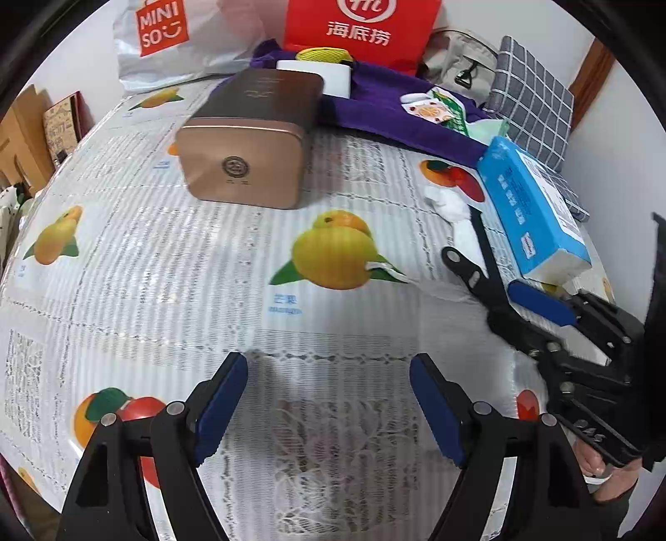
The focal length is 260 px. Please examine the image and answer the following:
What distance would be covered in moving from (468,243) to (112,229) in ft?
0.912

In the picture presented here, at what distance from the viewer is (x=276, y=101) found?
127 mm

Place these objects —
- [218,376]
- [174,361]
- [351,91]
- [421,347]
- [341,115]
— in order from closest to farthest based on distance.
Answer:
[218,376] < [174,361] < [421,347] < [341,115] < [351,91]

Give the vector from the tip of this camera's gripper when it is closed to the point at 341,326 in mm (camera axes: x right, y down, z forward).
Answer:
(7, -14, 8)

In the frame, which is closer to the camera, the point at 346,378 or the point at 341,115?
the point at 346,378

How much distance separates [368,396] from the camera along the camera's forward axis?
0.125 meters

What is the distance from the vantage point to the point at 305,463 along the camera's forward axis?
0.105m

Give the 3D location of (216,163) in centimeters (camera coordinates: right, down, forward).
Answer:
(-6.8, -7.6, 13.1)

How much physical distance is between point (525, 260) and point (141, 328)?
0.976 ft

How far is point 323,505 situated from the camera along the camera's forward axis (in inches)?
3.77

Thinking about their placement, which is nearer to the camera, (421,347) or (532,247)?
(421,347)

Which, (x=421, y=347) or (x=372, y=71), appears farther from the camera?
(x=372, y=71)

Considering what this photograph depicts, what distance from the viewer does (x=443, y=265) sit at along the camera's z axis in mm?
173

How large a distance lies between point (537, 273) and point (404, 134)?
0.186 meters

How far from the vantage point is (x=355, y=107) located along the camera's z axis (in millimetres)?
197

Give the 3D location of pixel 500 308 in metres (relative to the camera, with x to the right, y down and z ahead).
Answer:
(0.106, 0.012, 0.132)

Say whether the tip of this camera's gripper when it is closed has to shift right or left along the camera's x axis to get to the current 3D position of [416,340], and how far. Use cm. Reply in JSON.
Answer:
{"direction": "right", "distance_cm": 5.2}

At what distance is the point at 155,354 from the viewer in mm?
112

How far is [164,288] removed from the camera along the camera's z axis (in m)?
0.128

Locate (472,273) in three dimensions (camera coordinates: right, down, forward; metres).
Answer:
(0.105, -0.011, 0.166)

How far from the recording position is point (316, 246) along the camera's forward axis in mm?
159

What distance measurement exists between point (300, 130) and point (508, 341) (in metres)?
0.172

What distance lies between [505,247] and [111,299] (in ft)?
1.050

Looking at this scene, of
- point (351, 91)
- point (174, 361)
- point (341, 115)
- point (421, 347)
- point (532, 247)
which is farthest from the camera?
point (351, 91)

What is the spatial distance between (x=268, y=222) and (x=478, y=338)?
0.163 meters

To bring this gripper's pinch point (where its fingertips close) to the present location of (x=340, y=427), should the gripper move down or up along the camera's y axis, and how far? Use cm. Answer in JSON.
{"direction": "down", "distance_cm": 3.5}

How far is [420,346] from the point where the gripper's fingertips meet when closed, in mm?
56
